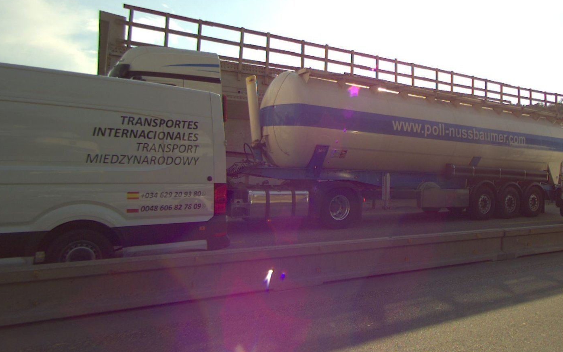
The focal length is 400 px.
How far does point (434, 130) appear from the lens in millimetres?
10826

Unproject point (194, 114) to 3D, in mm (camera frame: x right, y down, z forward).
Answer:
(-1156, -798, 5525)

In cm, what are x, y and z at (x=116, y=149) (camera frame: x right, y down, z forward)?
(-200, -32, 511)

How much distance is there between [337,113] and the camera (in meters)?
9.64

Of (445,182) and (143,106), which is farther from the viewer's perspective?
(445,182)

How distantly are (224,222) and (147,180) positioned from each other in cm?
117

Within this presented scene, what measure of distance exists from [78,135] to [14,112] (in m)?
0.65

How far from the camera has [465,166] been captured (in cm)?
1171

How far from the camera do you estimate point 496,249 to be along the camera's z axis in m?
6.55

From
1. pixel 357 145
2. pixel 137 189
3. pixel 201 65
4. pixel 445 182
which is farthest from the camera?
pixel 445 182

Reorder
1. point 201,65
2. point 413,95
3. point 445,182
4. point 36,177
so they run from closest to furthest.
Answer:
point 36,177, point 201,65, point 413,95, point 445,182

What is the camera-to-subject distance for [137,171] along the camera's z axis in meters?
5.18

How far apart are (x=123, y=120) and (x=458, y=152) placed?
9.76 meters

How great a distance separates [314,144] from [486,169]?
641 centimetres

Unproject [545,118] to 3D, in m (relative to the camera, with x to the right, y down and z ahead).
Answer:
(9.91, -2.07, 13.95)

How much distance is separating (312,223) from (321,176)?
1.18 metres

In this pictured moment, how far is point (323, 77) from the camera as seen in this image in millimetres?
10084

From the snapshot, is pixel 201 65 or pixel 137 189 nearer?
pixel 137 189

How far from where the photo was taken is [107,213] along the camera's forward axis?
5024mm

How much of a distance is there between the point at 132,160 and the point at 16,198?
1.24 meters

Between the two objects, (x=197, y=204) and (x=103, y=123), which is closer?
(x=103, y=123)

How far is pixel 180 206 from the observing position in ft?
17.9

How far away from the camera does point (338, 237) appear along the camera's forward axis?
26.9 ft
